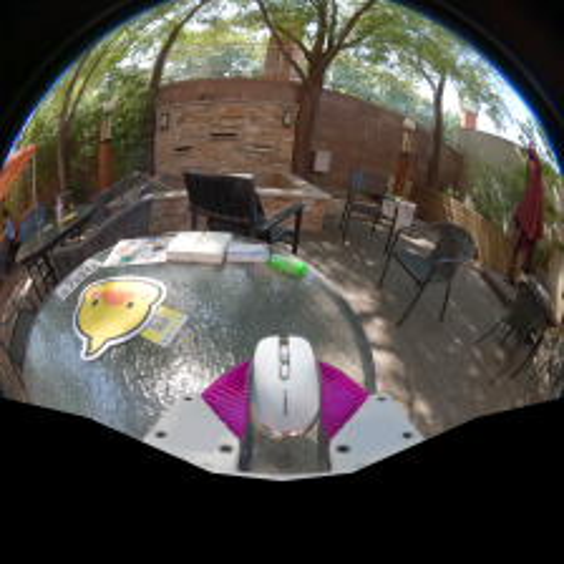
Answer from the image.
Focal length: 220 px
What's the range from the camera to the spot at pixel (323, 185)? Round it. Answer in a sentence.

The camera is 4.3 m from the spot at pixel (323, 185).

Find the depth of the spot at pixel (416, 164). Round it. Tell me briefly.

Estimated at 4.3 m.

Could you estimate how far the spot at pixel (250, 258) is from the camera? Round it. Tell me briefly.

0.5 m, roughly.

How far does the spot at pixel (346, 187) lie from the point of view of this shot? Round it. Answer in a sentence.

That's 4.5 m.

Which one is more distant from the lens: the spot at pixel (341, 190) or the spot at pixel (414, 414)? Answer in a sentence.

My answer is the spot at pixel (341, 190).

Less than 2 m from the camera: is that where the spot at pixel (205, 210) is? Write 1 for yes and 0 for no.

1

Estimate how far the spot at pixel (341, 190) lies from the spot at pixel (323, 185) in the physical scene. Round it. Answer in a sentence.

The distance is about 0.4 m.

